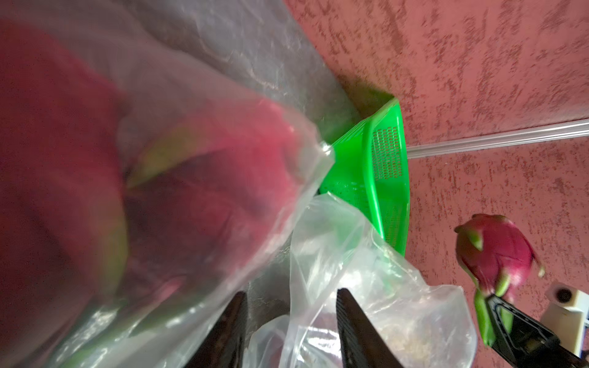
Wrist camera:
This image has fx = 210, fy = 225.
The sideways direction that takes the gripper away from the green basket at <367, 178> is left.
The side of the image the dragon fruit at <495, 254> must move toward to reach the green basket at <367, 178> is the left.
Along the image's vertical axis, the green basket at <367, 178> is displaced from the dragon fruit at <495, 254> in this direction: up.
